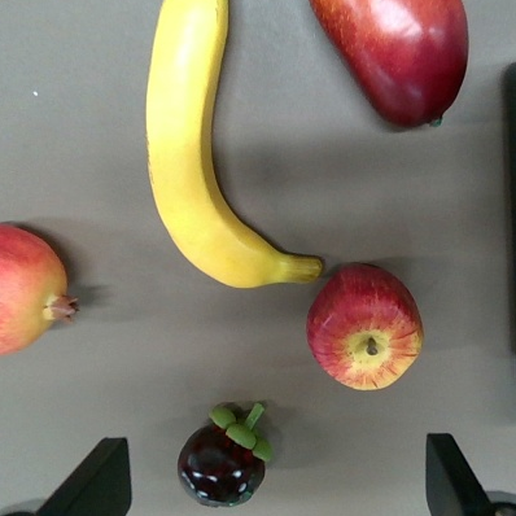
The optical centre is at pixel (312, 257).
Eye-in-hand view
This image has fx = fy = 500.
### Relative to the camera, where is the banana? Axes are x right, y up, z backward; units are m.
[-0.059, 0.011, -0.293]

### x, y, z in m of the apple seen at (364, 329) relative to the camera (x right, y up, z backward)?
[0.029, -0.041, -0.283]

